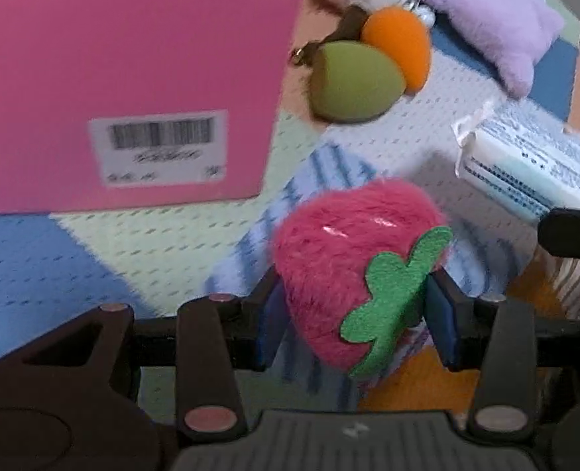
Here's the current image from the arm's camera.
Query: Is distance camera to the lilac plush animal at 506,30 smaller than 100 mm? Return a boolean.
Result: False
Query: Tell me the depth offset from the green felt leaf at 390,289 to the orange egg-shaped plush at 404,44. (in mm) No need to be exact. Use a full sentence.
Result: The orange egg-shaped plush at 404,44 is farther from the camera than the green felt leaf at 390,289 by 116 mm.
Query: The fluffy pink strawberry plush at 347,262 vs the olive-green egg-shaped plush at 354,80, which is nearer the lens? Use a full sentence.
Result: In the comparison between the fluffy pink strawberry plush at 347,262 and the olive-green egg-shaped plush at 354,80, the closer to the camera is the fluffy pink strawberry plush.
Query: is the camera less than 90 mm away from point 562,450
Return a boolean.
Result: True
Query: Depth comparison between the open cardboard box at 49,70 and point 475,0: which is farther? Use a full sentence.
Result: Comparing point 475,0 and the open cardboard box at 49,70, the more distant object is point 475,0.
Query: Give me the range from the camera to the white barcode label at 162,143. (in mm) No need to be exact. Use a full sentence.
Result: The estimated depth of the white barcode label at 162,143 from the camera is 176 mm.
Query: ok so point 39,69 and point 526,373, which one is further away from the camera in this shot
Use a full sentence.
Result: Of point 39,69 and point 526,373, the more distant from the viewpoint is point 39,69.
Query: dist the lilac plush animal at 506,30 to the fluffy pink strawberry plush at 347,262? (in mm) No need to be exact. Use a full sentence.
Result: The estimated distance from the fluffy pink strawberry plush at 347,262 to the lilac plush animal at 506,30 is 230 mm.
